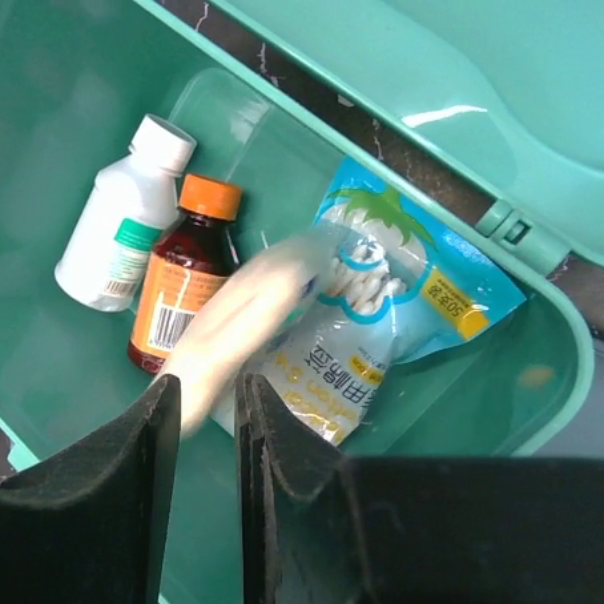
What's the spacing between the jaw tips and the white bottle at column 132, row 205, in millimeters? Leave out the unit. 136
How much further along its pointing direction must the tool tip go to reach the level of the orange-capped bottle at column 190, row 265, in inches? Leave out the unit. 3.8
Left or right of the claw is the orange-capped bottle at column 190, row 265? left
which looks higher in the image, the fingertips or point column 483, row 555 the fingertips
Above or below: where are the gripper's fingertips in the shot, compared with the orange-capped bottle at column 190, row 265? below
